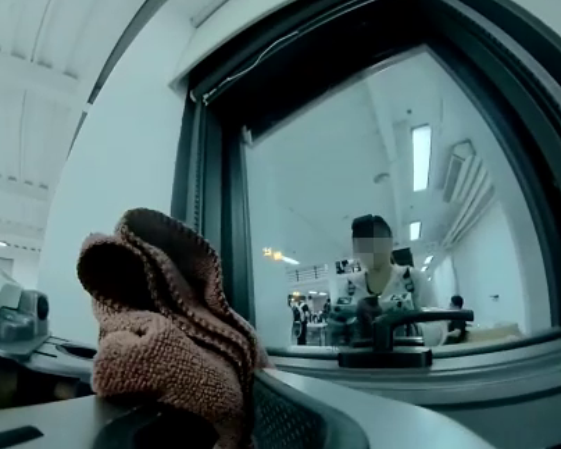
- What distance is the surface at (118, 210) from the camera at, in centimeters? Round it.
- The camera is 33 centimeters from the surface at (118, 210).
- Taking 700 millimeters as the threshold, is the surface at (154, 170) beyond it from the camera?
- no
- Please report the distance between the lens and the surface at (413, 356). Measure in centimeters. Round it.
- I'd say 21 centimeters.
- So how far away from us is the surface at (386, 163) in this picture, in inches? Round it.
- Approximately 104 inches.
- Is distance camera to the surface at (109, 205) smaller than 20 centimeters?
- no
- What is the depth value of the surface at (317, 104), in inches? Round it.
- The depth is 28 inches.
